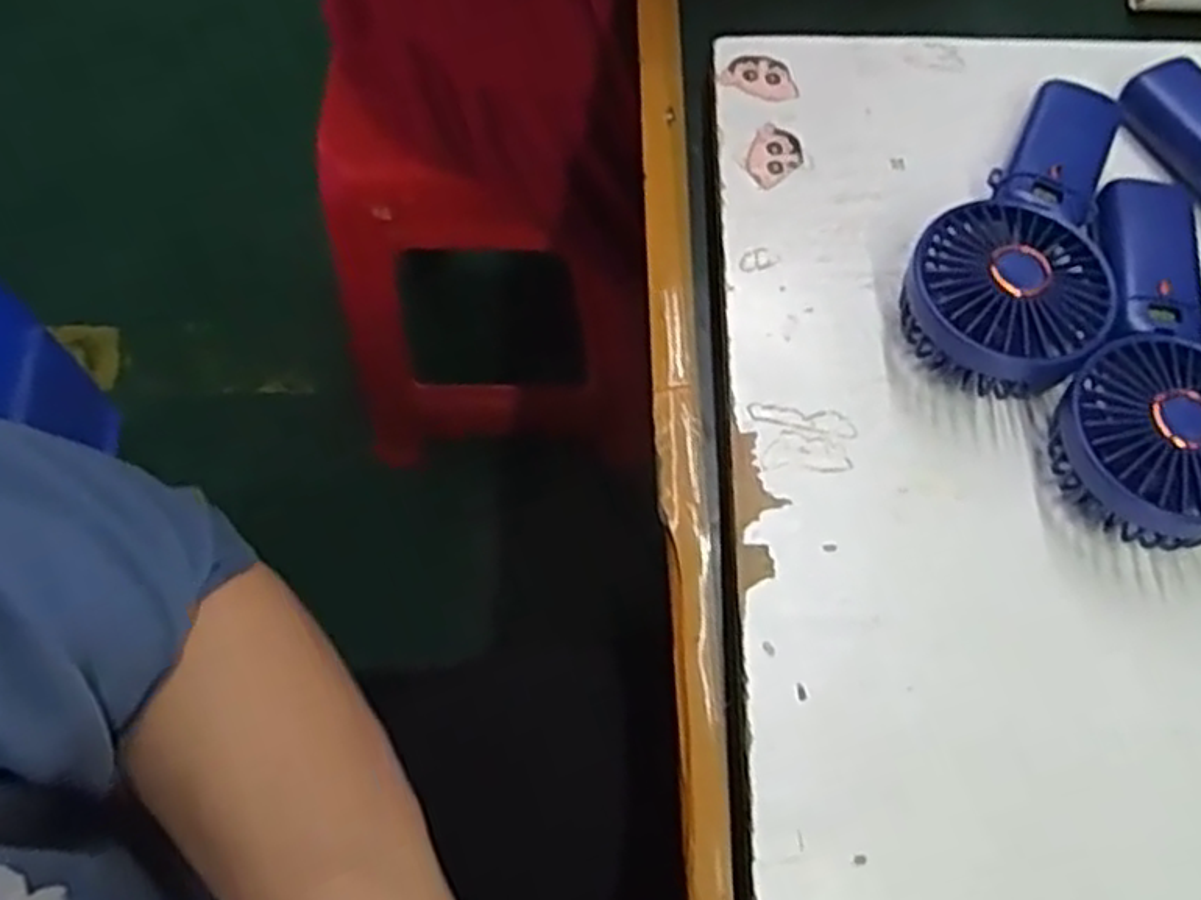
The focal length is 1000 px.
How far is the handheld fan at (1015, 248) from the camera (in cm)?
45.9
